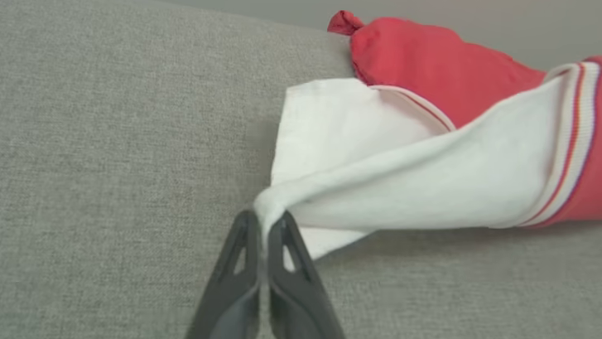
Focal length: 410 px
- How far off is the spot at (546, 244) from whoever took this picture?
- 21.2 centimetres
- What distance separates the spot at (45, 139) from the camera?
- 15.7 centimetres
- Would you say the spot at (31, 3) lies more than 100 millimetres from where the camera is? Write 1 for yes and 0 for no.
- 1
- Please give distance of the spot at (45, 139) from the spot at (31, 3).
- 11.4 centimetres
